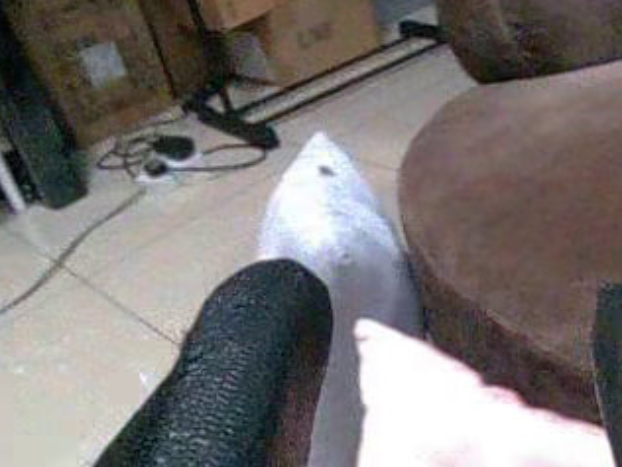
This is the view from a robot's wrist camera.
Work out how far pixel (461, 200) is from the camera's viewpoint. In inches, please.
22.8
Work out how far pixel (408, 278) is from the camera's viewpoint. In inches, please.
24.8
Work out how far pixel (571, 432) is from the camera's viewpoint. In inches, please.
15.7
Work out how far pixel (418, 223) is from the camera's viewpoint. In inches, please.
24.3
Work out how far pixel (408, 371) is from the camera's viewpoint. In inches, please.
19.5
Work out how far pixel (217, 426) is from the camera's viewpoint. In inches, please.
2.6
